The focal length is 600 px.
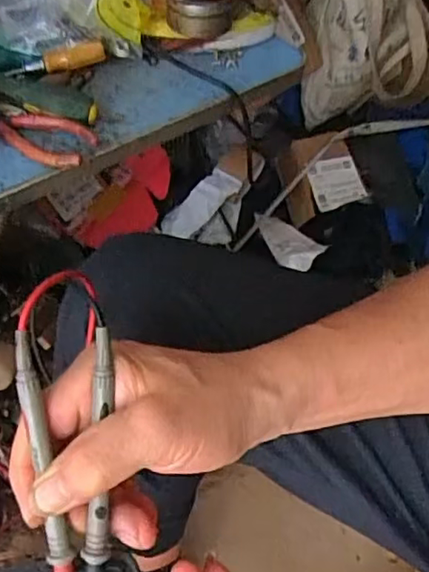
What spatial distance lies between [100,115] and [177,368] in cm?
35.7

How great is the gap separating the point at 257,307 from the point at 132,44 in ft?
1.546

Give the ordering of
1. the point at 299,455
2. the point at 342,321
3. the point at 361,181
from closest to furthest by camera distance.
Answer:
the point at 342,321 → the point at 299,455 → the point at 361,181

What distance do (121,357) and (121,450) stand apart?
0.147 ft

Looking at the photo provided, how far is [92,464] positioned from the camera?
0.836 feet

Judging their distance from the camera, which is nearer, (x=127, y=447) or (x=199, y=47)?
(x=127, y=447)

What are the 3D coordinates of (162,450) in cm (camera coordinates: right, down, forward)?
(-2.3, 7.2, 26.2)

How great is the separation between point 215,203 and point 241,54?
283 millimetres

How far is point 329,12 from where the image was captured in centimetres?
86.2

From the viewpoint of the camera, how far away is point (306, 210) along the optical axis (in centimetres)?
94.5

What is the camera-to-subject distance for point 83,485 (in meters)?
0.256

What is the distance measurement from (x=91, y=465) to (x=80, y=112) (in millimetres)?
382

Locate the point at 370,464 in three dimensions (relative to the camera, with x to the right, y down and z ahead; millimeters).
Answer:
(99, 115, 397)

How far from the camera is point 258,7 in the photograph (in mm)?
671

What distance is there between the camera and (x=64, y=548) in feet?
0.889

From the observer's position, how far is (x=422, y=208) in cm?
103.0

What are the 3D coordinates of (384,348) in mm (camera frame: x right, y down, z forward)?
(90, 33, 330)

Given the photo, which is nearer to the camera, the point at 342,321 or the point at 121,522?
the point at 121,522

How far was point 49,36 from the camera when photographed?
1.833 ft

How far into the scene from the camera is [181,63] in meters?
0.628

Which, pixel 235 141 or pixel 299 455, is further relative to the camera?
pixel 235 141

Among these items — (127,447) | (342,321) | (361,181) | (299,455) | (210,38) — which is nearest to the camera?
(127,447)

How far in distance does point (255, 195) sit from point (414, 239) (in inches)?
10.92
